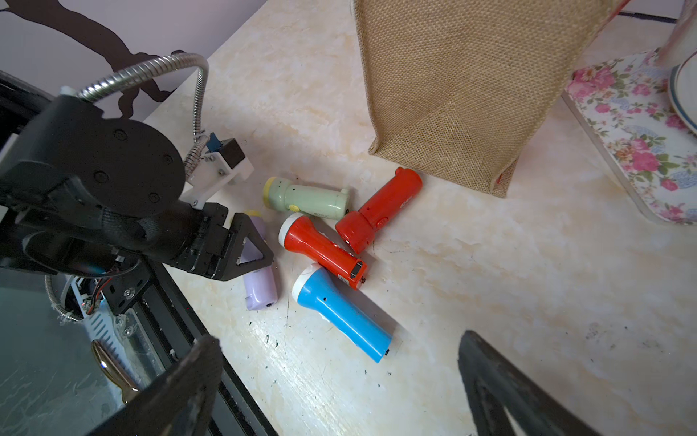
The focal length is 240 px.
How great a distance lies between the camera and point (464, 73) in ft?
0.77

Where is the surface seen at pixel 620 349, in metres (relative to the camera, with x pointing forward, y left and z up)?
(0.228, -0.263, -0.122)

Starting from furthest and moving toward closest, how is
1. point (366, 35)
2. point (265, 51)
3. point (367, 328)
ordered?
point (265, 51) → point (367, 328) → point (366, 35)

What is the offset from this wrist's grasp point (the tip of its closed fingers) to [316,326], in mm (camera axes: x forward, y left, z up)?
(203, 29, -83)

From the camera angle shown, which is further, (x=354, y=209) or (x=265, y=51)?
(x=265, y=51)

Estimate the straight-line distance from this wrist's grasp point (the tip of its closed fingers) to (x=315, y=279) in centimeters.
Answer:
18.4

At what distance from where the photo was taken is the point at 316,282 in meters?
0.28

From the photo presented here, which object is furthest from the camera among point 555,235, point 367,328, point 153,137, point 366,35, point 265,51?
point 265,51

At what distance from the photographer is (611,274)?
0.25 m

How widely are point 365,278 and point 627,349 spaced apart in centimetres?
25.0

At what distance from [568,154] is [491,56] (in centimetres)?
20.0

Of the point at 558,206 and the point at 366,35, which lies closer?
the point at 366,35

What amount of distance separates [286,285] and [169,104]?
1.670 ft

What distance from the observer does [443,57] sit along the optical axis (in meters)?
0.23

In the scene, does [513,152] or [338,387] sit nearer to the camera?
[513,152]

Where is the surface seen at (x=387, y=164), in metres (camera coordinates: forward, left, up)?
(0.365, -0.073, 0.063)

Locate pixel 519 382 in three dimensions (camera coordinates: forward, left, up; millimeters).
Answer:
(67, -50, -44)

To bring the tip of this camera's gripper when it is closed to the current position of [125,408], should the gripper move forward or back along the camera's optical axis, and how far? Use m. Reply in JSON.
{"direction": "back", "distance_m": 0.032}

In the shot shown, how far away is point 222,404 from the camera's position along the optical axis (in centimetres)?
28.7

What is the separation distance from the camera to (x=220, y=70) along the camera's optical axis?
1.857ft

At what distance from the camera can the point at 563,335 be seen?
0.791ft

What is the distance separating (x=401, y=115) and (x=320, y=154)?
14.8 cm

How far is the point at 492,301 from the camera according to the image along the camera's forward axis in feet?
0.87

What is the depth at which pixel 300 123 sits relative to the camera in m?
0.44

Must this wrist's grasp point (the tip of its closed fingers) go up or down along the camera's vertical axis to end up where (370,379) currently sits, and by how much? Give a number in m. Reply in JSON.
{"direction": "down", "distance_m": 0.120}

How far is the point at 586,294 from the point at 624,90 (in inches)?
10.38

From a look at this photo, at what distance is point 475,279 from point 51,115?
364 millimetres
